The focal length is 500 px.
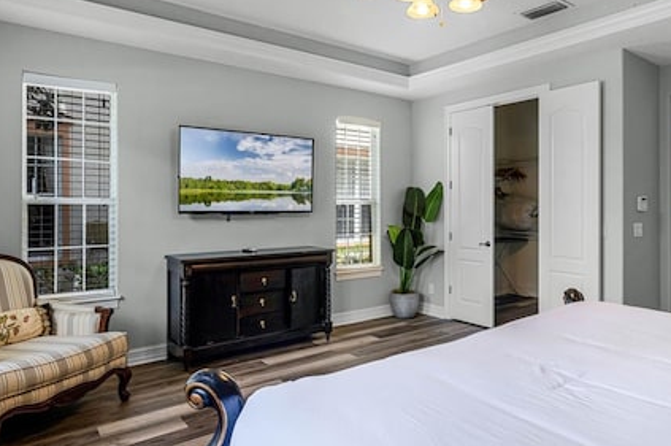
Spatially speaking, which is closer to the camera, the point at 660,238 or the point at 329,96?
the point at 660,238

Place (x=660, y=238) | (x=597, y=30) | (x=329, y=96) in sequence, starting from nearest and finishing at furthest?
(x=597, y=30)
(x=660, y=238)
(x=329, y=96)

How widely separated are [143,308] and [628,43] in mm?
4332

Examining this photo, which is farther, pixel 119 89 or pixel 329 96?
pixel 329 96

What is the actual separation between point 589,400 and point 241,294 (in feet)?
10.5

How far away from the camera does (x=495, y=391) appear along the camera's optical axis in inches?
57.8

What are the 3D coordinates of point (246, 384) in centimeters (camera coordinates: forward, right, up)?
(362, -60, -111)

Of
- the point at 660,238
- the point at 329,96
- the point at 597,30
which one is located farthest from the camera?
the point at 329,96

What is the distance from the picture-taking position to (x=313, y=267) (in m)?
4.61

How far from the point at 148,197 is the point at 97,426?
1783mm

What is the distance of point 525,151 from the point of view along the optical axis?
6393 millimetres

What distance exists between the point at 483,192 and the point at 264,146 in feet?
7.25

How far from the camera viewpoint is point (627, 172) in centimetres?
382

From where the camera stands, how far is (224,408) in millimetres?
1467

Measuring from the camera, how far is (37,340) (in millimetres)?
3262

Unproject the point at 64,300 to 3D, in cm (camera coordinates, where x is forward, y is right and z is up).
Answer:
(392, -194, -55)

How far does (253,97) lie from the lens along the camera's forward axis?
4.71 m

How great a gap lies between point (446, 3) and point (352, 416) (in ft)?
10.8

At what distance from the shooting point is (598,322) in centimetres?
219

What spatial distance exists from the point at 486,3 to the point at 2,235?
3791 mm

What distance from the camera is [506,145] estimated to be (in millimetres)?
6503

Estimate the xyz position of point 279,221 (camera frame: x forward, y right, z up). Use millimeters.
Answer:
(4896, -511, 23)

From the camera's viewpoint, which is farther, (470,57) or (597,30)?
(470,57)
